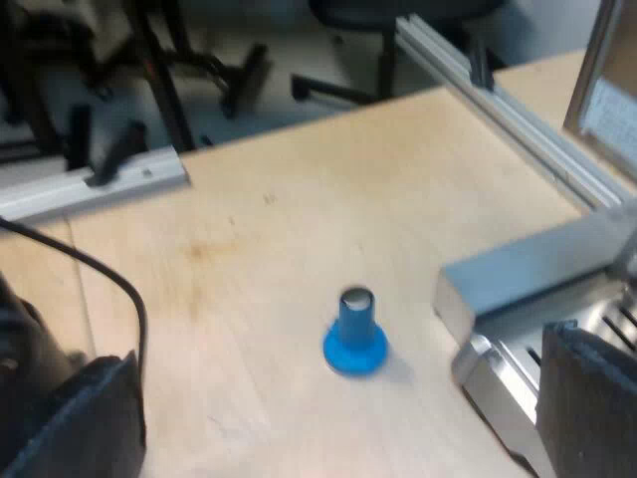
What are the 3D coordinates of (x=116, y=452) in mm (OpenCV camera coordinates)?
(-33, 31, 95)

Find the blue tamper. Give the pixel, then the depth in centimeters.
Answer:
[354, 334], 43.8 centimeters

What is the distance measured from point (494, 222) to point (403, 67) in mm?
1620

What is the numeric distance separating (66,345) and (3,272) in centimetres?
10.9

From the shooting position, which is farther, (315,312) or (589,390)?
(315,312)

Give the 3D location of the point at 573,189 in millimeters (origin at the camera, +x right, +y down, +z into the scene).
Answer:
(233, -57, 581)

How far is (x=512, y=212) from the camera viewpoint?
58.2 centimetres

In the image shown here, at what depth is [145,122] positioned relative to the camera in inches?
74.64

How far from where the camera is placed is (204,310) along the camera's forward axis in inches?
20.00

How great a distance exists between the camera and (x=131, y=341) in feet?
1.60

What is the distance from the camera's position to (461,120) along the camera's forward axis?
68.3cm

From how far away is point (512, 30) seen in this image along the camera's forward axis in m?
1.86

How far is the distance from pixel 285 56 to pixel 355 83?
298 millimetres

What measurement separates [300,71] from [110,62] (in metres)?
0.62

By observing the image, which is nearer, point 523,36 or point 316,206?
point 316,206

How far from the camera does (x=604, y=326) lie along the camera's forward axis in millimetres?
423

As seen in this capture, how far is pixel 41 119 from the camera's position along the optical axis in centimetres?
169.1

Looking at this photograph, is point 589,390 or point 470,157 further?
point 470,157
